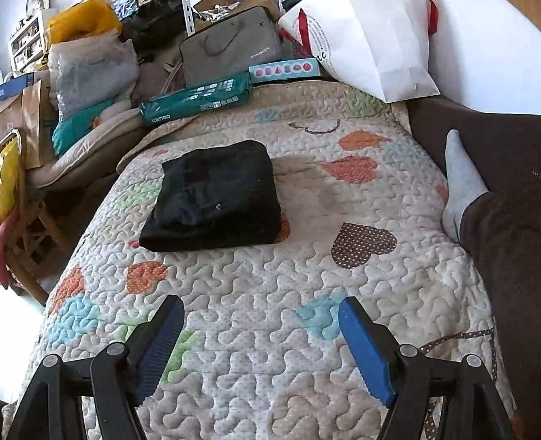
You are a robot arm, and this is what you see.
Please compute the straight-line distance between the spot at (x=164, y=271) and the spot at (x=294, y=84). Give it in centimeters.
59.1
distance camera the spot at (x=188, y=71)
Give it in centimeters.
79.0
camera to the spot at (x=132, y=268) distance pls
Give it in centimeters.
29.0
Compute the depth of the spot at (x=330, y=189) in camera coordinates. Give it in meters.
0.365
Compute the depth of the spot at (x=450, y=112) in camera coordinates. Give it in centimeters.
35.3
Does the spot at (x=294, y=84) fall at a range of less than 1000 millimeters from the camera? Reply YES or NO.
YES
